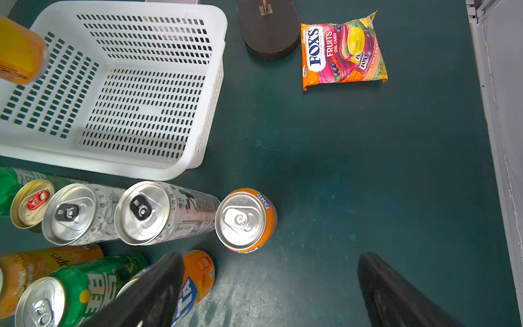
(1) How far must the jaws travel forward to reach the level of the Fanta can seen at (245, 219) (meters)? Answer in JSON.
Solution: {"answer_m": 0.089}
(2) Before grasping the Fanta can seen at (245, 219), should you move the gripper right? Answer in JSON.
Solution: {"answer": false}
